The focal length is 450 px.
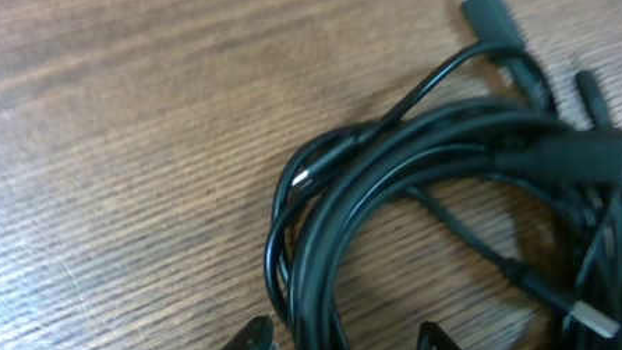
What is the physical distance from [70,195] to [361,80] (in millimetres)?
86

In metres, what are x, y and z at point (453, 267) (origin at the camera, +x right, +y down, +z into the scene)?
(0.044, 0.028, 0.134)

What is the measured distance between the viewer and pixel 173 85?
0.13 m

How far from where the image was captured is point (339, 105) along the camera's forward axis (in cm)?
13.6

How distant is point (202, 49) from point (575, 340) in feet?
0.45

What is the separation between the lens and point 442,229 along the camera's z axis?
0.443 ft

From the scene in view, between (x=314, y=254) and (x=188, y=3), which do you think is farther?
(x=188, y=3)

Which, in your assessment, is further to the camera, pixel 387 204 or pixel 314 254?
pixel 387 204

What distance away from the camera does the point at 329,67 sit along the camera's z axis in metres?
0.14

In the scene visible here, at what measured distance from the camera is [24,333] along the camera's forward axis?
0.11m

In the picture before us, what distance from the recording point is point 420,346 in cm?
9.0

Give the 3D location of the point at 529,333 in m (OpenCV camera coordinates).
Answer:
(0.068, 0.050, 0.134)

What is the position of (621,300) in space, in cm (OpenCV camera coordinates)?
(8.9, 3.6, 12.1)

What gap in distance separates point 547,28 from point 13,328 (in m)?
0.18

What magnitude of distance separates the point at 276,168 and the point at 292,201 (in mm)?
13

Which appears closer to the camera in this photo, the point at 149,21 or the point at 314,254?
the point at 314,254

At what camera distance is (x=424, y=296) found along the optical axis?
13.1 centimetres

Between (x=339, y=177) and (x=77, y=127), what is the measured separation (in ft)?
0.23

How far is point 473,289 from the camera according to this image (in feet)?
0.44

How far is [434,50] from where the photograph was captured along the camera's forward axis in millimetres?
143
